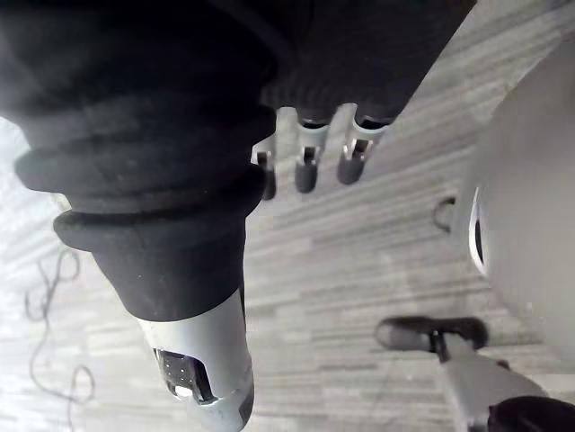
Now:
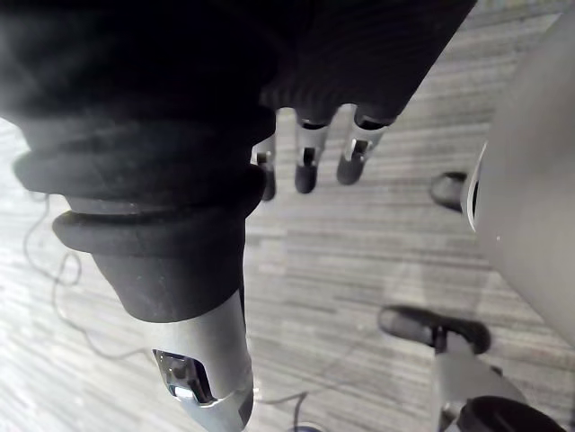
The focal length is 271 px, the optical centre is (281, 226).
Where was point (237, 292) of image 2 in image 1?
on the gripper
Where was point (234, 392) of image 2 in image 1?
on the gripper
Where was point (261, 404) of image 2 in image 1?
out of view
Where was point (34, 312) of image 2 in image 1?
out of view
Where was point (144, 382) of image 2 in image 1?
out of view
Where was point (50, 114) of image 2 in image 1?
on the gripper
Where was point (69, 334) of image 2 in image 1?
out of view
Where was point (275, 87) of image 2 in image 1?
on the gripper
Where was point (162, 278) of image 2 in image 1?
on the gripper
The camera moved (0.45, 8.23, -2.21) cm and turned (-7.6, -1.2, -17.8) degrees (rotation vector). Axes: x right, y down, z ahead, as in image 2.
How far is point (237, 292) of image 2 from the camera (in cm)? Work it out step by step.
In image 1: it moves with the camera, so can't triangulate
Estimated depth ≈ 7.7 cm
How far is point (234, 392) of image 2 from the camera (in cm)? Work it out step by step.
In image 1: it moves with the camera, so can't triangulate
Estimated depth ≈ 8.2 cm
